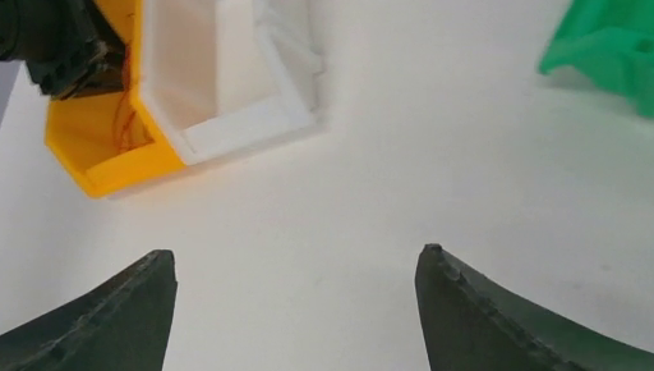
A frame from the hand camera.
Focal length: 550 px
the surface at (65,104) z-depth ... 488 mm
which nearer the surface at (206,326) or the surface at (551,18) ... the surface at (551,18)
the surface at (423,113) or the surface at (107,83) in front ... the surface at (423,113)
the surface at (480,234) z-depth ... 338 mm
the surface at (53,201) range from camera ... 583 mm
